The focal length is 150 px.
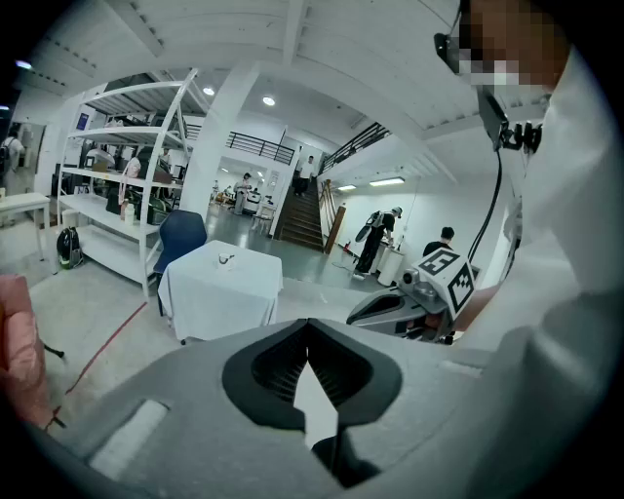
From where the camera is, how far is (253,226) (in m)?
3.653

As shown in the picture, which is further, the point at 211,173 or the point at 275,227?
the point at 275,227

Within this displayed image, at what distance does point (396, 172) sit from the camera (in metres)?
3.056

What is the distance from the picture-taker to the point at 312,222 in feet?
14.185

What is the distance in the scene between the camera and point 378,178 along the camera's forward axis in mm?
3758

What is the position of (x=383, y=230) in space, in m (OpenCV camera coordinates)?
(1.579, -0.377, 3.002)

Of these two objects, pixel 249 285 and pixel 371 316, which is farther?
pixel 249 285

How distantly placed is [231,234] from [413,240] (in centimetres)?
391.6

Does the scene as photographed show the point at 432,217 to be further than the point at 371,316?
Yes

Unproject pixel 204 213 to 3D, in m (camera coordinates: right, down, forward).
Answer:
(-1.187, -0.377, 1.409)

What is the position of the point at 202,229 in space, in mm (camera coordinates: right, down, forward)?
(-1056, -178, 1237)

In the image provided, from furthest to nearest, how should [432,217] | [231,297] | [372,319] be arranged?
[432,217] → [231,297] → [372,319]

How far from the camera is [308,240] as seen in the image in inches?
155.75

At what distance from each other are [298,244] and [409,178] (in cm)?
324.2

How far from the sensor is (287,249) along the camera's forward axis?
3.204 meters

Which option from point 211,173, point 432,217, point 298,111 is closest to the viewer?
point 211,173

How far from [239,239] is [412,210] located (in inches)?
150.71

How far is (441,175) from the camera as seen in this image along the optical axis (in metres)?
2.233

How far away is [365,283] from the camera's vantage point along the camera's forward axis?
273.5cm

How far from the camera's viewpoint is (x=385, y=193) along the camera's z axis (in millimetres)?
3727

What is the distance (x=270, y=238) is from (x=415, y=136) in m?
3.466

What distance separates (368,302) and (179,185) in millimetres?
1853

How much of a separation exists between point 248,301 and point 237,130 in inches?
279.18
